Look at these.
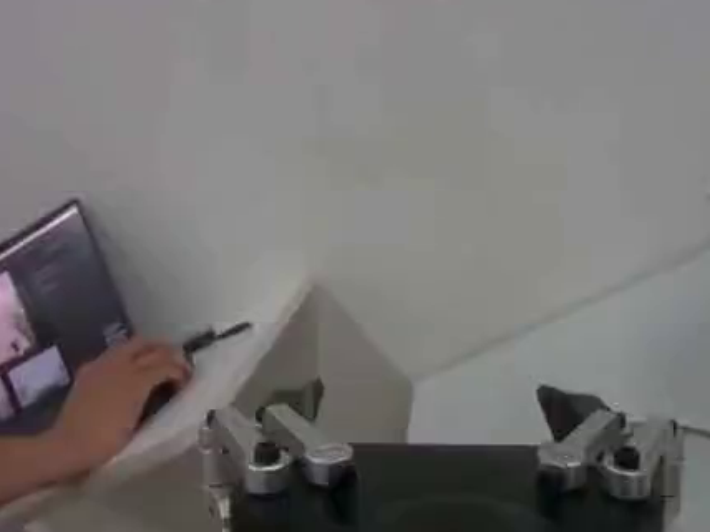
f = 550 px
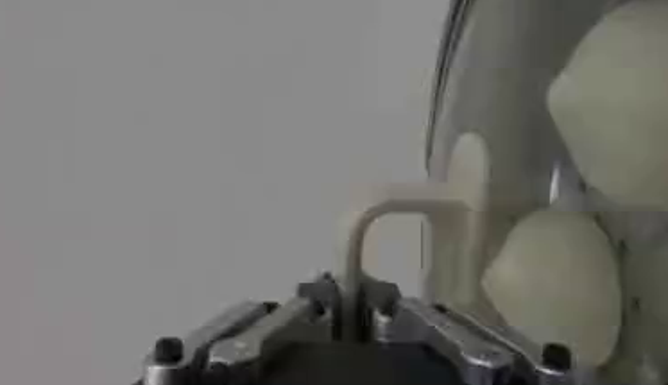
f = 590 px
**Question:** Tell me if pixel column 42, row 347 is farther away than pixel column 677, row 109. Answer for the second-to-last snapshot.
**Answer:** yes

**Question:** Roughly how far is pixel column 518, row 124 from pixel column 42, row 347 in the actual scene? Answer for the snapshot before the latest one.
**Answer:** 69 centimeters

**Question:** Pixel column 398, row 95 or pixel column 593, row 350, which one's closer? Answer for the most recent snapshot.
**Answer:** pixel column 593, row 350

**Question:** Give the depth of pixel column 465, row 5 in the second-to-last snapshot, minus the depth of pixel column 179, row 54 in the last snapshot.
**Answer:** 11 centimeters

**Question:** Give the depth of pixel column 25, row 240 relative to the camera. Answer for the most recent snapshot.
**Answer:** 51 centimeters

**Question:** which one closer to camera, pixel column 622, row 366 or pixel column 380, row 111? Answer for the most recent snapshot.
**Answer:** pixel column 622, row 366

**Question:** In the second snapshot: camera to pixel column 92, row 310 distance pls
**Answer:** 52 centimeters

